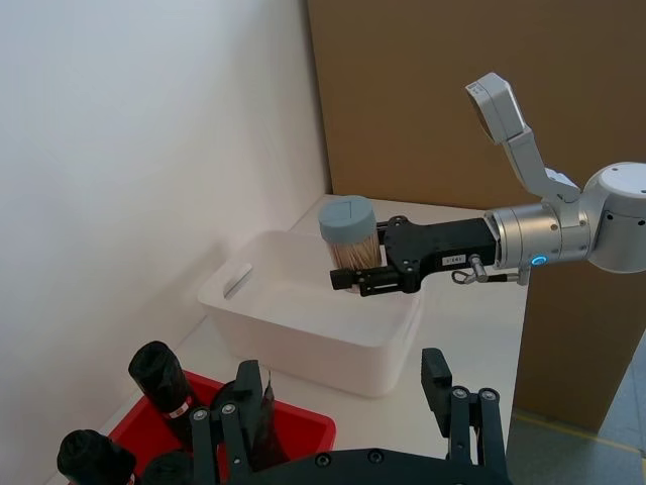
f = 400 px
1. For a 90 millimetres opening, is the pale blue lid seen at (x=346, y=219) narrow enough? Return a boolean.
True
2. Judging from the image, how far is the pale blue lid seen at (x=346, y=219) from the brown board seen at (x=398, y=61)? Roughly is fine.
555 millimetres
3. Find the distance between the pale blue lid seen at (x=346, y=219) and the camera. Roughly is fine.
342 millimetres
